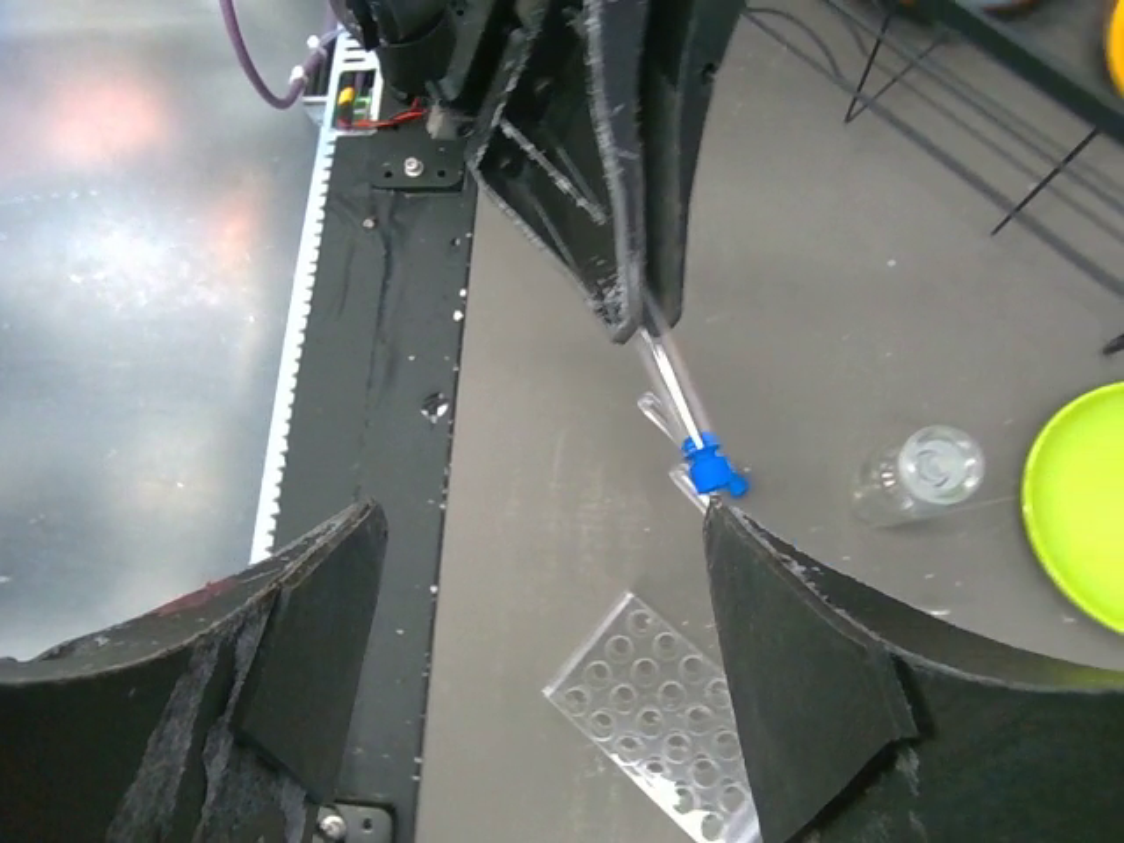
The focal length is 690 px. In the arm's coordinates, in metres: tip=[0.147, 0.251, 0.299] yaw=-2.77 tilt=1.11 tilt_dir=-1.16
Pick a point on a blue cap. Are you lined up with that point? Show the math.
Blue cap: at (712, 473)
Where the gripper would land if lowered straight down: (593, 569)
Gap right in the image ≈ 0.044 m
Gap up in the image ≈ 0.019 m
Image right, in the arm's axes = (cos(yaw), sin(yaw)) = (cos(-2.77), sin(-2.77)) = (-0.932, -0.363)
Image up, in the arm's axes = (-sin(yaw), cos(yaw)) = (0.363, -0.932)
Move = gap right * image right + gap up * image up = 0.044 * (-0.932, -0.363) + 0.019 * (0.363, -0.932) = (-0.034, -0.034) m
Target = tip + move = (0.147, 0.251) + (-0.034, -0.034) = (0.113, 0.217) m
Length of the move = sqrt((-0.034)^2 + (-0.034)^2) = 0.048 m
Lined up (within 0.02 m)? 0.048 >= 0.02, so no
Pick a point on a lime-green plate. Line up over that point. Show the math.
Lime-green plate: at (1075, 464)
Where the gripper would land if lowered straight down: (593, 569)
Gap right in the image ≈ 0.287 m
Gap up in the image ≈ 0.058 m
Image right, in the arm's axes = (cos(yaw), sin(yaw)) = (cos(-2.77), sin(-2.77)) = (-0.932, -0.363)
Image up, in the arm's axes = (-sin(yaw), cos(yaw)) = (0.363, -0.932)
Move = gap right * image right + gap up * image up = 0.287 * (-0.932, -0.363) + 0.058 * (0.363, -0.932) = (-0.246, -0.158) m
Target = tip + move = (0.147, 0.251) + (-0.246, -0.158) = (-0.099, 0.093) m
Length of the move = sqrt((-0.246)^2 + (-0.158)^2) = 0.292 m
Lined up before moving (within 0.02 m)? 0.292 >= 0.02, so no
